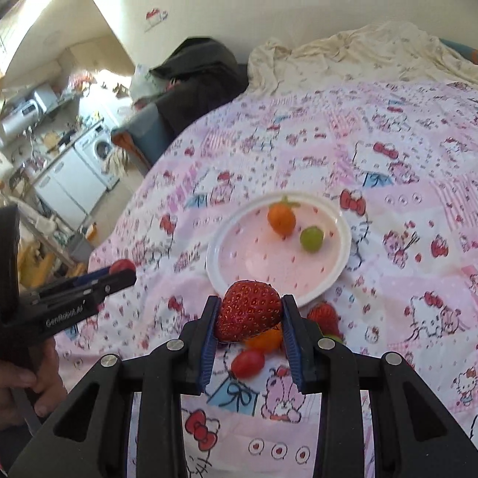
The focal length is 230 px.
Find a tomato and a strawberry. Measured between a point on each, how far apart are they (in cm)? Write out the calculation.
Tomato: pixel (248, 364), depth: about 20.0 cm
Strawberry: pixel (250, 309), depth: about 10.3 cm
Gap across the image: about 8.7 cm
Depth gap = 20.0 - 10.3 = 9.7 cm
Total distance = sqrt(gap across the image^2 + depth gap^2) = sqrt(8.7^2 + 9.7^2) = 13.0 cm
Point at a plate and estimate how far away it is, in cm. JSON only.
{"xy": [244, 249], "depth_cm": 34.3}
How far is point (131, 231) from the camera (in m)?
0.446
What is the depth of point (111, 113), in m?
2.238
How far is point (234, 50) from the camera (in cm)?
105.9
